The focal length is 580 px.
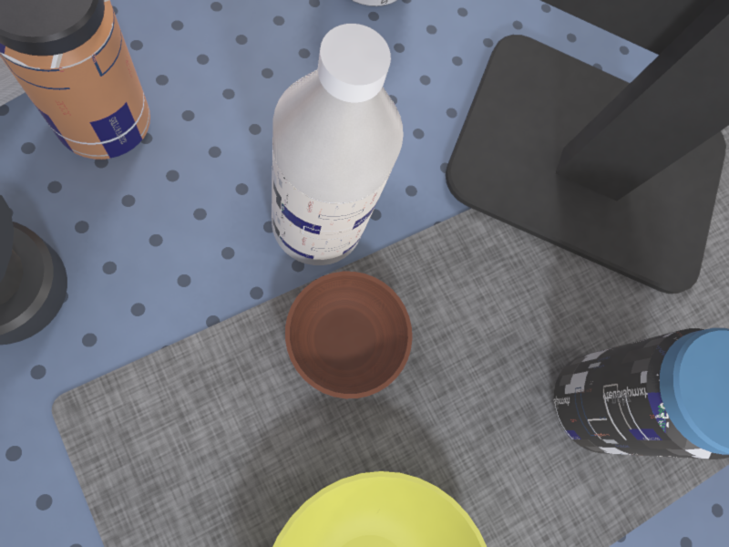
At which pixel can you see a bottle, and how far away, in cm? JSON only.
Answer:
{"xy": [333, 147], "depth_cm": 27.5}

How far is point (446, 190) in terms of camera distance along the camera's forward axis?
0.458 meters

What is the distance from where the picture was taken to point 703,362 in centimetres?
30.2

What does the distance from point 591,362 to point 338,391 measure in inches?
6.70

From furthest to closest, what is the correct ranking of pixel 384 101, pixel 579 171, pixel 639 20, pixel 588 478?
pixel 579 171 > pixel 588 478 > pixel 639 20 > pixel 384 101

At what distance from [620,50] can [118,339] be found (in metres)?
0.486

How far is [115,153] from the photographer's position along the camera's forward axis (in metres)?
0.412

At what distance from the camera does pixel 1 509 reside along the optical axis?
35.2 cm

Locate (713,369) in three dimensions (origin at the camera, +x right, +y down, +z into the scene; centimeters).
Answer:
(18.2, 5.0, 30.2)

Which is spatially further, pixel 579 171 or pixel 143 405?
pixel 579 171

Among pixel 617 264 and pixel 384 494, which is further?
pixel 617 264

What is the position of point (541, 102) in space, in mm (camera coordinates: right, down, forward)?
(147, -142, 481)

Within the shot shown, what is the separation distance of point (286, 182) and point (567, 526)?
0.992 ft

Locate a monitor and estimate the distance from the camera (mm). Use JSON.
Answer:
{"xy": [617, 151], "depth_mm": 413}

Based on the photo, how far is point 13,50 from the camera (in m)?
0.308

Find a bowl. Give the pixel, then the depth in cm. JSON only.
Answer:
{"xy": [348, 335], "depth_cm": 40.9}

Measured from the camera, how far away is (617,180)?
44.3cm

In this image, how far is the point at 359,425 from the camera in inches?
15.63

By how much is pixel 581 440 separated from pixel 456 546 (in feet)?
0.376

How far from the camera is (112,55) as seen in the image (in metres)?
0.335
